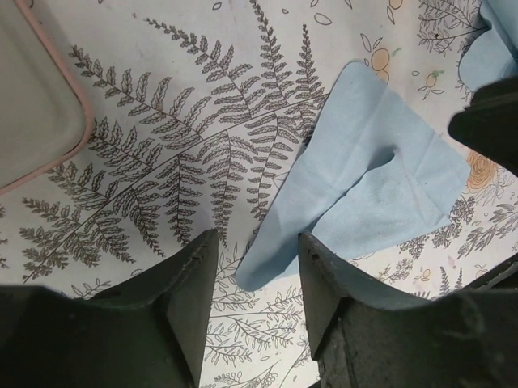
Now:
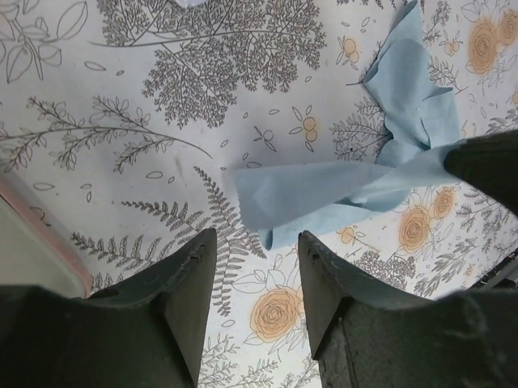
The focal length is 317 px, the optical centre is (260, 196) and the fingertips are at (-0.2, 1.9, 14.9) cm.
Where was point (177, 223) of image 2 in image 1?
[217, 73]
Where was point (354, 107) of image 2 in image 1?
out of view
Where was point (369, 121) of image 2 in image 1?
[463, 4]
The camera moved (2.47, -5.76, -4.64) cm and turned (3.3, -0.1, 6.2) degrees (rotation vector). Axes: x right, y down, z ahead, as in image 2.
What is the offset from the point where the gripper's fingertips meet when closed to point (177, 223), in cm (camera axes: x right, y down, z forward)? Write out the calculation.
Match in image 1: (217, 73)
Lens distortion: small
Corrected for the turn = (217, 73) rotated by (-3.3, 0.1, -6.2) degrees = (207, 99)
Disparity in y = 99 - 223 = -124 px
Pixels from centre = 99 - 196 = -97 px
Depth = (focal length * move down - pixels from centre * move ahead) / disparity = (317 * (-5.76) - (-97) * (-4.64)) / (-124) = (-1825.92 - 450.08) / (-124) = -2276 / (-124) = 18.4 cm
Right of the camera = (x - centre x) * depth / focal length = (177 - 260) * 18.4 / 317 = -4.8 cm
Down from the camera = (y - centre y) * depth / focal length = (223 - 196) * 18.4 / 317 = 1.6 cm
From the fingertips = (right, down, depth) - fingertips = (-4.8, 1.6, 18.4) - (-0.2, 1.9, 14.9) = (-4.6, -0.3, 3.5) cm
Would closing now pinch that exact spot? no
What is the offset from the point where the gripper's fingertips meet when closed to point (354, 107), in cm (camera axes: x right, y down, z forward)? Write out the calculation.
Match in image 1: out of view, so can't triangulate
Estimated depth ≈ 22.5 cm
Right of the camera ≈ 6.8 cm
Down from the camera ≈ -6.4 cm
From the fingertips = (right, down, depth) - fingertips = (6.8, -6.4, 22.5) - (-0.2, 1.9, 14.9) = (7.0, -8.3, 7.6) cm
Would closing now pinch that exact spot? no
